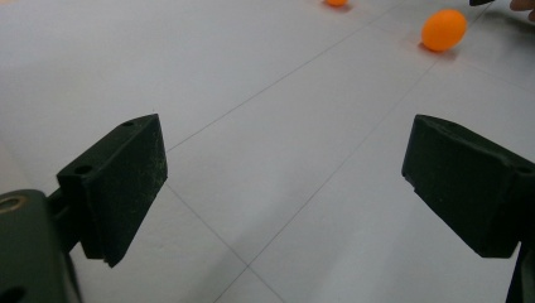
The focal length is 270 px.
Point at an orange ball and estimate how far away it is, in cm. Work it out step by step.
Location: (444, 27)
Edges: (430, 17), (455, 42)
Apparent span = sqrt((455 - 430)^2 + (42 - 17)^2) = 35 px
Real span ≈ 3.7 cm
Distance from the camera = focal length * real span / apparent span = 270 * 3.7 / 35 = 28.5 cm
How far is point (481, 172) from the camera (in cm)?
6.8
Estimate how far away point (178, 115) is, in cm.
20.7
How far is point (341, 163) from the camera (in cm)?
19.0
